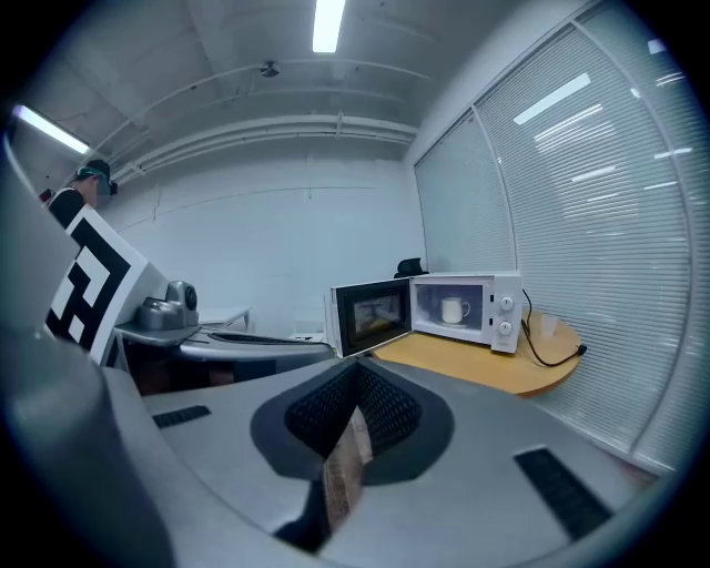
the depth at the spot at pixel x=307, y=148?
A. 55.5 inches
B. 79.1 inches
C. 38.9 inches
B
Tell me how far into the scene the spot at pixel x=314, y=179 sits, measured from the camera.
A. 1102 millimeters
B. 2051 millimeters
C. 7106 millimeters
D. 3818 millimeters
B
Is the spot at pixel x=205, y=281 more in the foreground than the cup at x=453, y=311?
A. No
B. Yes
A
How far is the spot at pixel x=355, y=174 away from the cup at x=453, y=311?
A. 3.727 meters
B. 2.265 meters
B
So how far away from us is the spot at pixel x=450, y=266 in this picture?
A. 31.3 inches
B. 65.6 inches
B
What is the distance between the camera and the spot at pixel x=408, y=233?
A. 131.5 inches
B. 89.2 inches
B
